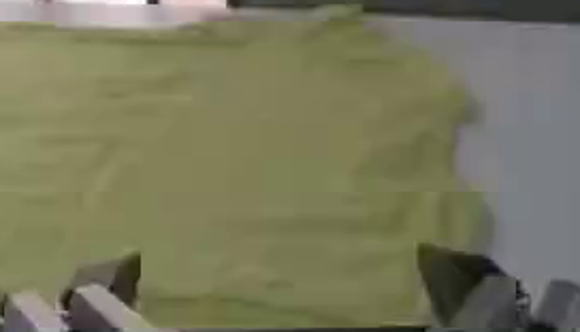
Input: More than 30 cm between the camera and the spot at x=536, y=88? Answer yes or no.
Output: yes
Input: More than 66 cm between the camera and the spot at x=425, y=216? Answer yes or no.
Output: no
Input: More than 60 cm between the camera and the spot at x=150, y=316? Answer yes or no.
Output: no
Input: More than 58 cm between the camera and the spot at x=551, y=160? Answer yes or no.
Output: no
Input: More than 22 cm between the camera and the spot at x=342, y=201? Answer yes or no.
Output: yes
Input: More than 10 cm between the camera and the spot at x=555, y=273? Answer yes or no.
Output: yes
